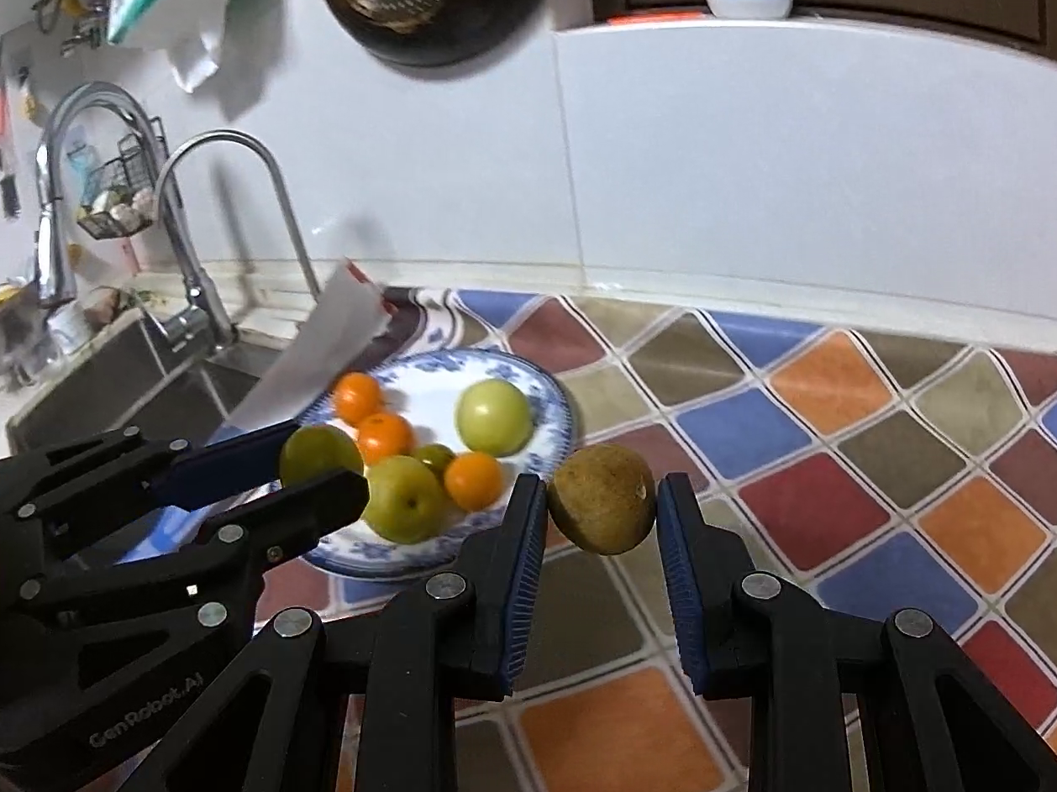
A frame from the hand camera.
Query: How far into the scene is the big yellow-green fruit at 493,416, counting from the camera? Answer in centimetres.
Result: 30.6 cm.
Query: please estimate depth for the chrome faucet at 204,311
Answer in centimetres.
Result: 50.4 cm.
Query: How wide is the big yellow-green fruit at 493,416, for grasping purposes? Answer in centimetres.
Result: 4.7 cm.
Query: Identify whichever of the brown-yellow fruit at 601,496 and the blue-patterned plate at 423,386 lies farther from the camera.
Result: The blue-patterned plate.
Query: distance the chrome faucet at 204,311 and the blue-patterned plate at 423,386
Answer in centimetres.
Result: 38.1 cm.
